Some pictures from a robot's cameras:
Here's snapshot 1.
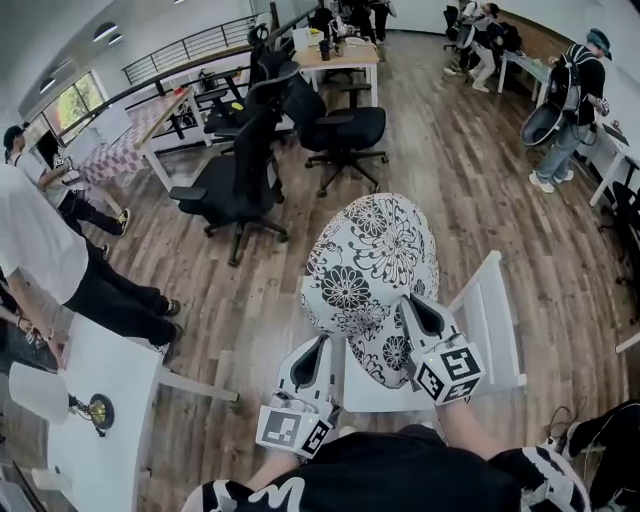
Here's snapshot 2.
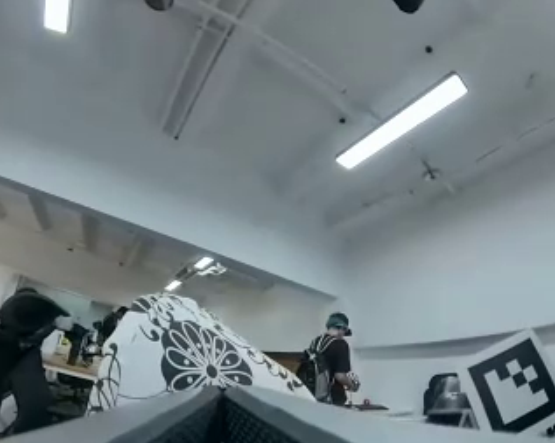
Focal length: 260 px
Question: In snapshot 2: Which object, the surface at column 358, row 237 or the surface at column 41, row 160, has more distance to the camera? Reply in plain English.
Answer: The surface at column 358, row 237, by depth.

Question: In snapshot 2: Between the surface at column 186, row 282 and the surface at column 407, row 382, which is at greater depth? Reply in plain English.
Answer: The surface at column 186, row 282 lies farther out.

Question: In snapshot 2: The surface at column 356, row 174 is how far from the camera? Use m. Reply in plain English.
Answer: I'd say 3.26 m.

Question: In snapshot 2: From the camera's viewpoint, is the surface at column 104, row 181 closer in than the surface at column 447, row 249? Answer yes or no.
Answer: yes

